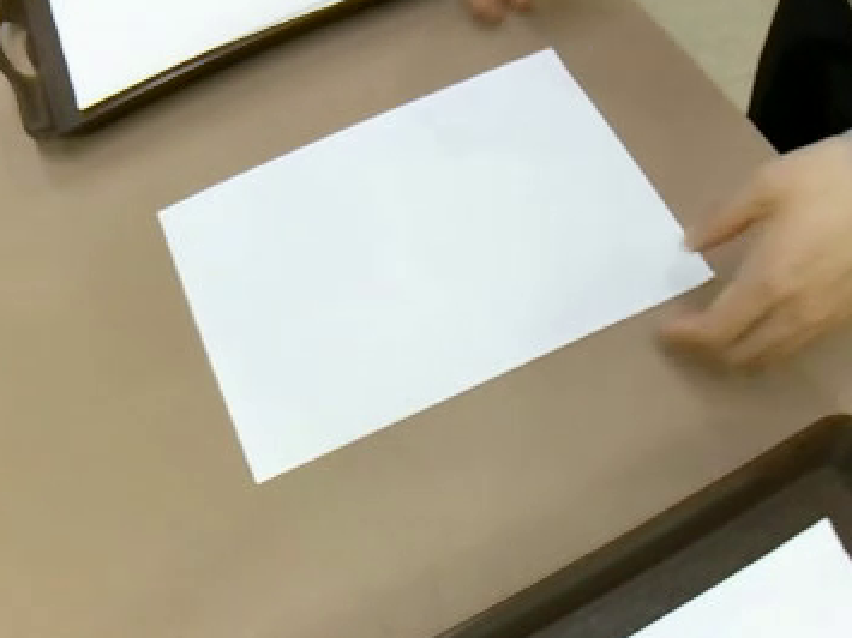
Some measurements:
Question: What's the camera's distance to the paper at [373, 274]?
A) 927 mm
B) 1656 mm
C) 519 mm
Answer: C

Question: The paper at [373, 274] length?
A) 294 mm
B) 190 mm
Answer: A

